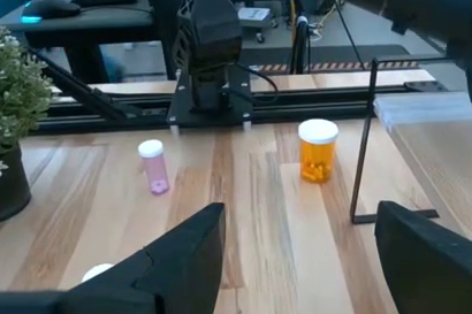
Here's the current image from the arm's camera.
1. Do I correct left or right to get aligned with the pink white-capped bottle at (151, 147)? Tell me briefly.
Pretty sure it's left.
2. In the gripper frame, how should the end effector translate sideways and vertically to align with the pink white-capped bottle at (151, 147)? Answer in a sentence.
It's 6 inches to the left and 3 inches down in the gripper's frame.
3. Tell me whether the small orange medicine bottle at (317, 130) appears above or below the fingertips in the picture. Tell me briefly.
In the picture, the small orange medicine bottle at (317, 130) is above the fingertips.
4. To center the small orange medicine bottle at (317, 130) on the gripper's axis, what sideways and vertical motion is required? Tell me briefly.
Go 2 inches to the right and 3 inches down.
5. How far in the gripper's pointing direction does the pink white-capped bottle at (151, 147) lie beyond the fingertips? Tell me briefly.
About 12 inches, forward only.
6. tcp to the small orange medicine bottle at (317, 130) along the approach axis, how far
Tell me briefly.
About 12 inches, forward only.
